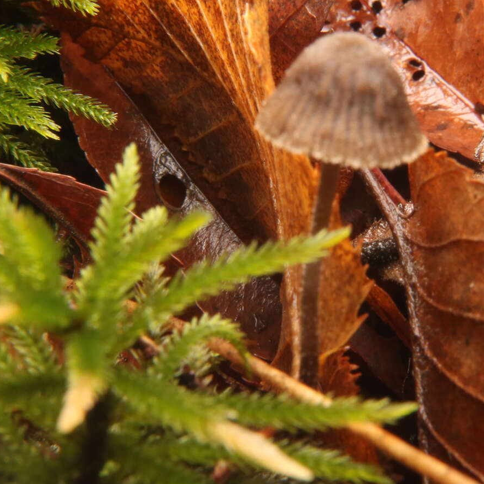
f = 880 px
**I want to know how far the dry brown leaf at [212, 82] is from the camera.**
About 7.7 centimetres.

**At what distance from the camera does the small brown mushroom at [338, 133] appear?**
About 5.7 centimetres.

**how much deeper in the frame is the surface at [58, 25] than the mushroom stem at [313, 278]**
About 2.3 centimetres.

